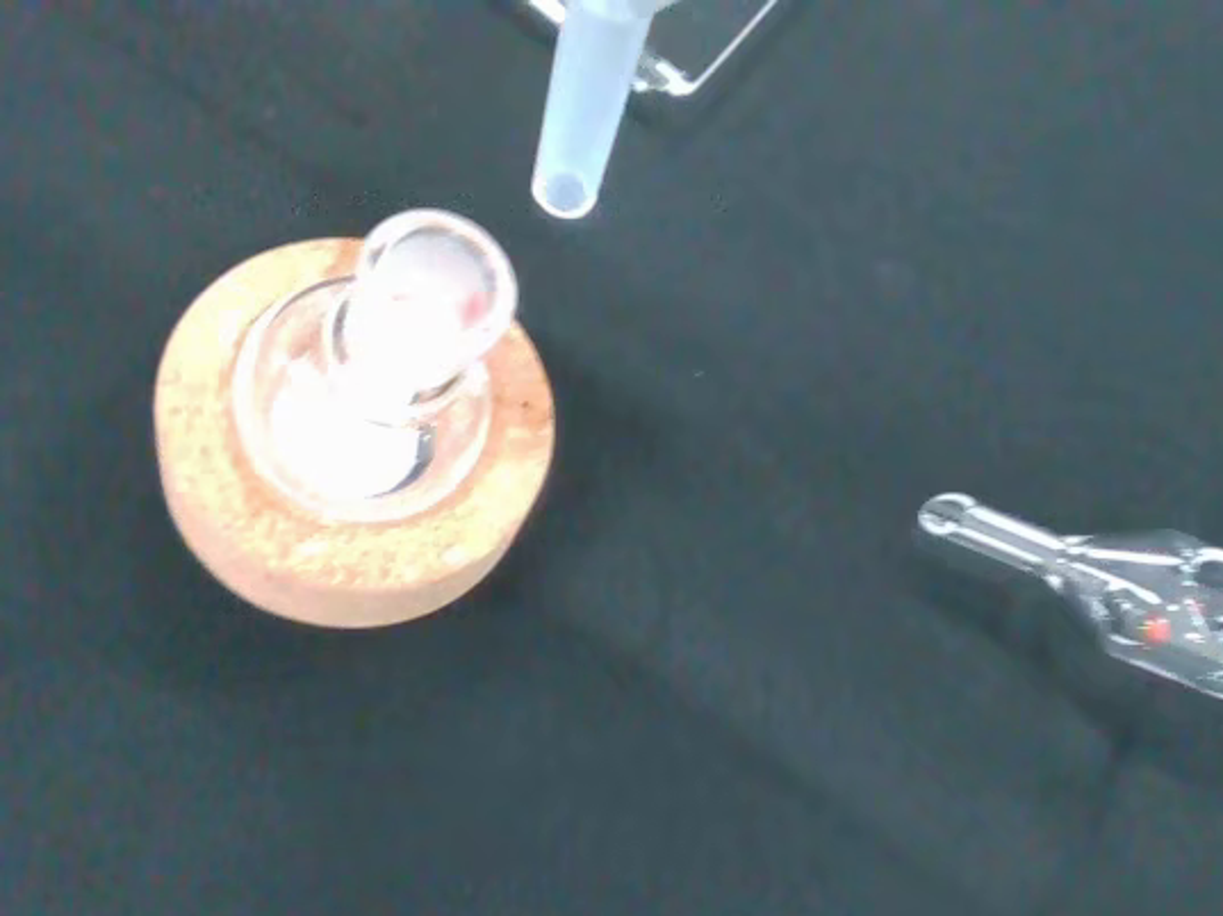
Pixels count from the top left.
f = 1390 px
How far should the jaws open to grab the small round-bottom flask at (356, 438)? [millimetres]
It measures about 80 millimetres.
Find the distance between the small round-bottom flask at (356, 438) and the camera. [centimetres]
The small round-bottom flask at (356, 438) sits about 27.5 centimetres away.
